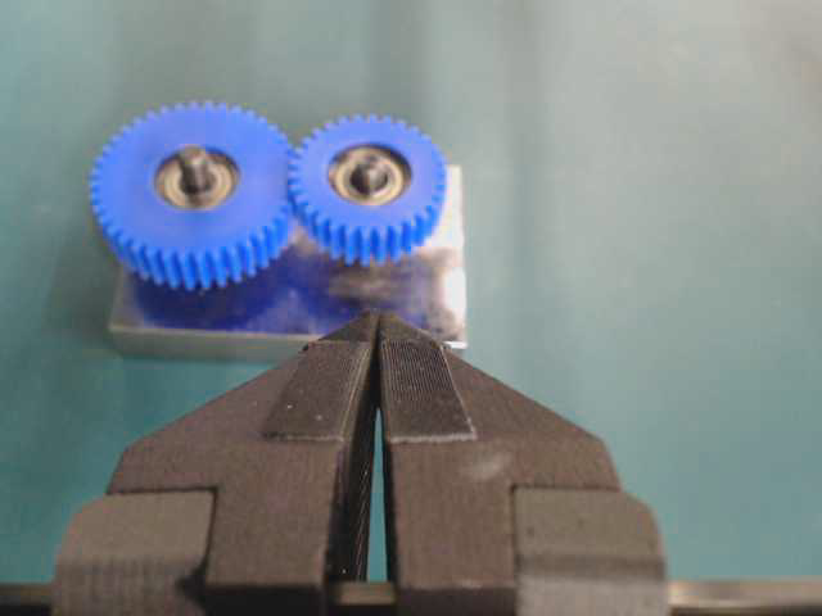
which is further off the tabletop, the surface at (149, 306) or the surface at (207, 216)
It's the surface at (207, 216).
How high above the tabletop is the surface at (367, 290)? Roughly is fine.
It's 0.02 m up.
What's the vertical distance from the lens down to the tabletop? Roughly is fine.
The camera is at 0.31 m.
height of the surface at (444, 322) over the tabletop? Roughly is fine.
Its height is 0.02 m.
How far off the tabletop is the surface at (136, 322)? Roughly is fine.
It's 0.02 m up.
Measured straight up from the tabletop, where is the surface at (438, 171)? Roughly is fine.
Its height is 0.07 m.
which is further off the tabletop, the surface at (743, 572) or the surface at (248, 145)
It's the surface at (248, 145).
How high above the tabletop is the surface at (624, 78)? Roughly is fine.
Its height is 0.00 m.
